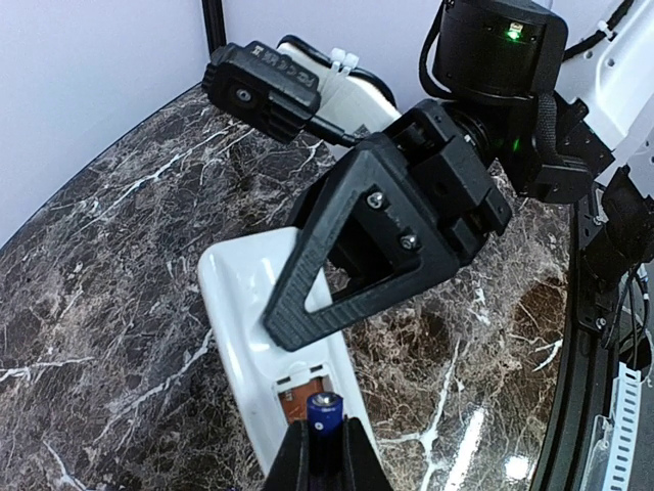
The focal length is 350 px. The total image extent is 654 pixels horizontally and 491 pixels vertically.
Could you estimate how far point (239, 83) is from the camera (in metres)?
0.139

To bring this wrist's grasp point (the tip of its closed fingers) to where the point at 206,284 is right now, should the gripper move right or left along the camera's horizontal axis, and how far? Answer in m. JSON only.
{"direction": "left", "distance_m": 0.043}

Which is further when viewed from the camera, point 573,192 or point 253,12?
point 253,12

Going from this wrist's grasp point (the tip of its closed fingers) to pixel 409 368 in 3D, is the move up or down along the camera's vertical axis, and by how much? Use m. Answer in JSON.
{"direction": "down", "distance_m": 0.056}

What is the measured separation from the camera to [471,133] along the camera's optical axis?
17.4 centimetres

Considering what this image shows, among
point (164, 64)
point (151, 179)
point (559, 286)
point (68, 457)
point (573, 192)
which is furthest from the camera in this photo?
point (164, 64)

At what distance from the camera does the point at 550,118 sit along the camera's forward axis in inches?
6.11

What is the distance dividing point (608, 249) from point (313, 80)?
0.379 m

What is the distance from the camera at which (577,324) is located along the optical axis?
1.021 ft

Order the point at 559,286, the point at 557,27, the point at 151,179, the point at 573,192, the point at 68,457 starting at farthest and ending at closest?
the point at 151,179
the point at 559,286
the point at 68,457
the point at 573,192
the point at 557,27

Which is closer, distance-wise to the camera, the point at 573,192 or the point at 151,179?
the point at 573,192

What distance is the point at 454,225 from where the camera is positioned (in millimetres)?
134

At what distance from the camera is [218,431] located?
260 mm

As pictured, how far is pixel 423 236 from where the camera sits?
135mm

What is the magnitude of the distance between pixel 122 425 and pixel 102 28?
57.2 cm

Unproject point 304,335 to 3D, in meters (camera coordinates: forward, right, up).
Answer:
(0.120, -0.005, -0.031)

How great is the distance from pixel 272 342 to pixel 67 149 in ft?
1.843

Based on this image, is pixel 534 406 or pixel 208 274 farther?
pixel 534 406

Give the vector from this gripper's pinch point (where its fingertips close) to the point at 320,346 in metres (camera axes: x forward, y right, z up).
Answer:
(0.036, -0.002, 0.017)

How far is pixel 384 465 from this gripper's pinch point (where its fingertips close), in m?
0.203

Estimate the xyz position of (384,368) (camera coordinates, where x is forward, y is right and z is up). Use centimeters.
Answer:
(29.8, 6.0, -10.9)

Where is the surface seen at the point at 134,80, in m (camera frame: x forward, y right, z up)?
(0.533, -0.337, 0.305)

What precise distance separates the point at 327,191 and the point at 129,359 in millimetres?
281

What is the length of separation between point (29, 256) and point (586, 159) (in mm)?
608

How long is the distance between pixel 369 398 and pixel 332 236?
20.9 cm

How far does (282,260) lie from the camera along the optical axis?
0.426 ft

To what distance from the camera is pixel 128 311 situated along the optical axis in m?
0.327
